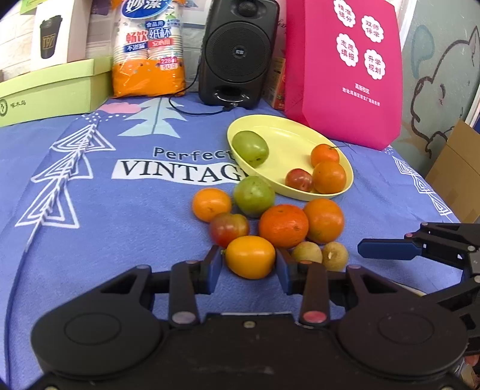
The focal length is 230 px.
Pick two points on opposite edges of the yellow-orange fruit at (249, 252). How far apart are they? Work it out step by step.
Actual size ~ 3.1 cm
Endpoints: (249, 235), (249, 279)
Size in the image = 279 - 235 = 44 px
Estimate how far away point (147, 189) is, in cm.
20.3
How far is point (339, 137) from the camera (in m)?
0.397
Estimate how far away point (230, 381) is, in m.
0.038
